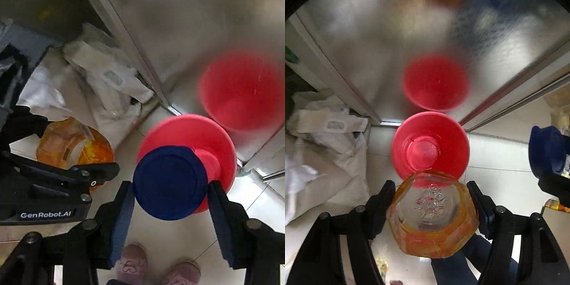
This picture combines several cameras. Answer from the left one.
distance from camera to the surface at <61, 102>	17.9in
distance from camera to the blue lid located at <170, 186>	4.7in
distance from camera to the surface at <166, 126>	19.3in
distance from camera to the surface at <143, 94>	23.9in
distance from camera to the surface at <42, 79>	15.7in
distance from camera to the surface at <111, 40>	17.8in
